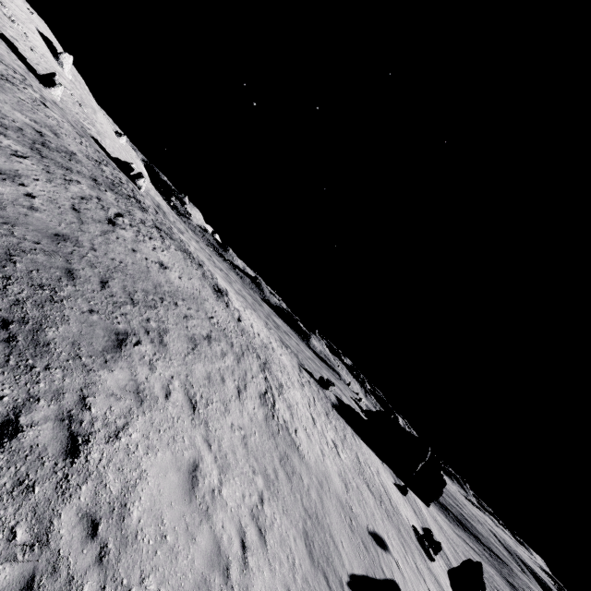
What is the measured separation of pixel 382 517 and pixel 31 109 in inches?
1375

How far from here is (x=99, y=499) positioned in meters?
5.09

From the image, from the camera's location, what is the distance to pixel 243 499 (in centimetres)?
856

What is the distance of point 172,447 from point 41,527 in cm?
324

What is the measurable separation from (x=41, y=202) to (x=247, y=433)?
10.9 m

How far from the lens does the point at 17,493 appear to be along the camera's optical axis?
4191 millimetres

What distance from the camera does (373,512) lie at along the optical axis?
20172 mm

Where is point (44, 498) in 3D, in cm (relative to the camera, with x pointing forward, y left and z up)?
(443, 376, -304)

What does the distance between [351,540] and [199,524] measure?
1067cm

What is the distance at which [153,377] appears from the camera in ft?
27.9

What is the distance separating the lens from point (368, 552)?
575 inches

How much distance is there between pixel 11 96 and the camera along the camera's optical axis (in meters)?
15.5

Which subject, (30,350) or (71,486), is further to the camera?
(30,350)

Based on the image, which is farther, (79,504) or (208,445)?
(208,445)

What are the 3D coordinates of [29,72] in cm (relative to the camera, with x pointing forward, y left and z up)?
(3381, 3048, 2552)

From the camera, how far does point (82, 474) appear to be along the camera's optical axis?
511 centimetres

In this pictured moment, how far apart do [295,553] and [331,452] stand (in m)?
12.0

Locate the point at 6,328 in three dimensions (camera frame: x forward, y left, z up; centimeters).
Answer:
(576, 564, -64)

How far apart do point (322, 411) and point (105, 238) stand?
74.6 ft

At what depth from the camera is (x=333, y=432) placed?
25562 mm

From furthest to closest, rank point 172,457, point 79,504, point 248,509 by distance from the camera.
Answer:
point 248,509
point 172,457
point 79,504

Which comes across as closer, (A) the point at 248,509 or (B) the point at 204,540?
(B) the point at 204,540

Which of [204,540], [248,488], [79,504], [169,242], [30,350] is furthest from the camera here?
[169,242]
